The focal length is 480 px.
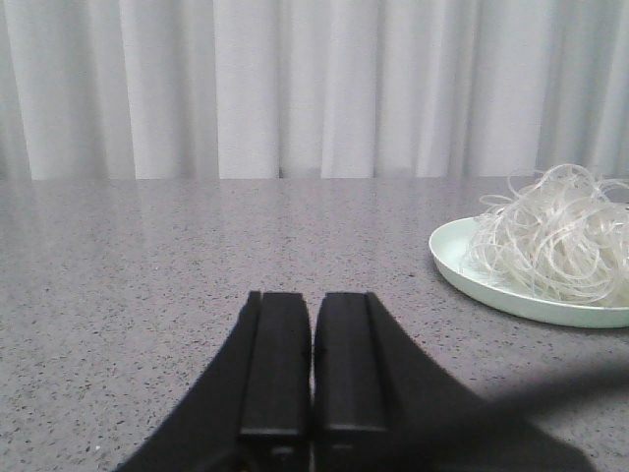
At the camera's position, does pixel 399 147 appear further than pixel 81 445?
Yes

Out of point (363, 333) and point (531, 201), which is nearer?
point (363, 333)

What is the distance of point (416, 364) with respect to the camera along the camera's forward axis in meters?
0.083

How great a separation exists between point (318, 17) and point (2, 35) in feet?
1.425

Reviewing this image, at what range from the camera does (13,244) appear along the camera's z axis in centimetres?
46.9

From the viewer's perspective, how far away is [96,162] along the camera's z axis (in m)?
0.741

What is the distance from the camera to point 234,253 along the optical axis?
0.442 meters

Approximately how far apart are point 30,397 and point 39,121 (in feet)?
1.819

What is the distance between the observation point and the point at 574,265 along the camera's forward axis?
0.312 meters

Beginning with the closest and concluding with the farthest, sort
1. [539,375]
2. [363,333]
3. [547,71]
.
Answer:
[363,333] → [539,375] → [547,71]

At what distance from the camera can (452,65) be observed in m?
0.684

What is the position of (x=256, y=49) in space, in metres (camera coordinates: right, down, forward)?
(-0.082, -0.227, 0.668)

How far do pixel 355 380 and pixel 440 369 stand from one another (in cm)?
1.5

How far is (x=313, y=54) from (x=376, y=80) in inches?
3.89

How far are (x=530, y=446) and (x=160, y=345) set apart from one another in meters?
0.269

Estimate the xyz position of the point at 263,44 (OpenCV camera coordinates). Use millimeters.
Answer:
(-71, -234, 669)

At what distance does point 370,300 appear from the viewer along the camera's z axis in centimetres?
10.9

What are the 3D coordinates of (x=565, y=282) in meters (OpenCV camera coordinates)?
(0.160, 0.044, 0.311)

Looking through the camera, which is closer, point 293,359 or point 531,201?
point 293,359

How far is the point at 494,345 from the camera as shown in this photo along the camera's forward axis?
295 millimetres

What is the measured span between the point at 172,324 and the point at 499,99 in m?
0.587

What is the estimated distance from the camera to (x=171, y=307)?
1.127 ft

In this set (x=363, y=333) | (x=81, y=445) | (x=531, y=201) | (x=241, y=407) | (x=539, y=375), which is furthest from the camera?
(x=531, y=201)
